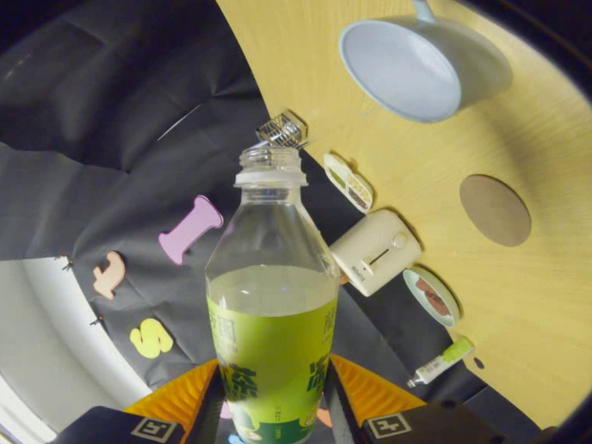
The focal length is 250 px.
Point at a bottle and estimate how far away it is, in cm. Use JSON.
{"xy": [273, 275], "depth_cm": 9.9}
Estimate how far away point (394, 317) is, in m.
0.750
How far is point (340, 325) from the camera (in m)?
0.812
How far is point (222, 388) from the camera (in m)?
0.121
